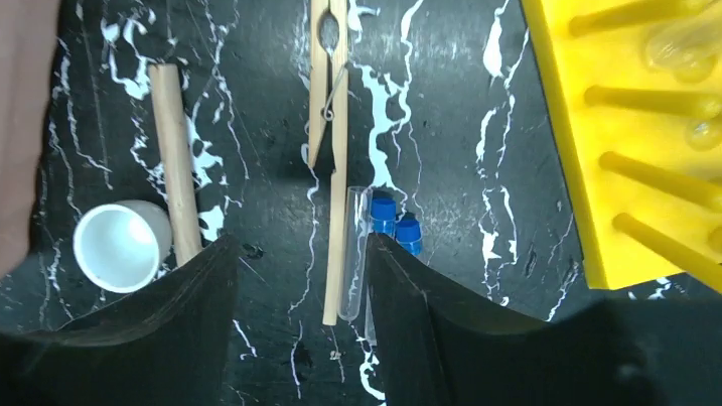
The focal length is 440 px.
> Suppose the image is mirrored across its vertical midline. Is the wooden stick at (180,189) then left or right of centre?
right
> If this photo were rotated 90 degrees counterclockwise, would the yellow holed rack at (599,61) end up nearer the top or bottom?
top
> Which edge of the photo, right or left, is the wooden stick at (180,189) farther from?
right
